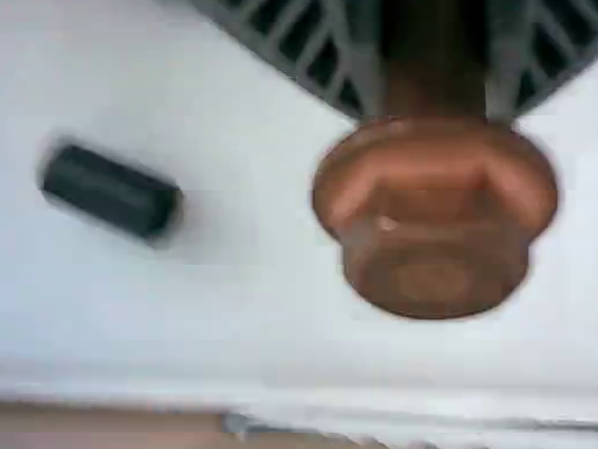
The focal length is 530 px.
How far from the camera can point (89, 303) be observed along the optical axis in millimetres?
272

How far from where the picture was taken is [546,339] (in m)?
0.307

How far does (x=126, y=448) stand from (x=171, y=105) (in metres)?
0.181

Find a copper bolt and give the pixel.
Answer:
(436, 216)

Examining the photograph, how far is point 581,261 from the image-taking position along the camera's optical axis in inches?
12.24

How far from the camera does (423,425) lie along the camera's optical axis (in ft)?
0.971

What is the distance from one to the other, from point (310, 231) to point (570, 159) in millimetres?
159

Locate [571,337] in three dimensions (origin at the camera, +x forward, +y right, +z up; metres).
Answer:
(0.309, 0.159, -0.066)

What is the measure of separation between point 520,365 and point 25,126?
29.9 cm

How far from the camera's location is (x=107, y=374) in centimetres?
27.3

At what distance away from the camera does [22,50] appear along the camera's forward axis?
0.268 metres

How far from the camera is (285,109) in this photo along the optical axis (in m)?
0.288

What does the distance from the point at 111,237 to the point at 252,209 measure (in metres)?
0.075

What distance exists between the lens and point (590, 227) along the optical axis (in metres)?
0.312

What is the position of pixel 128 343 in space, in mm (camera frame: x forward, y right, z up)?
(275, -89, -62)
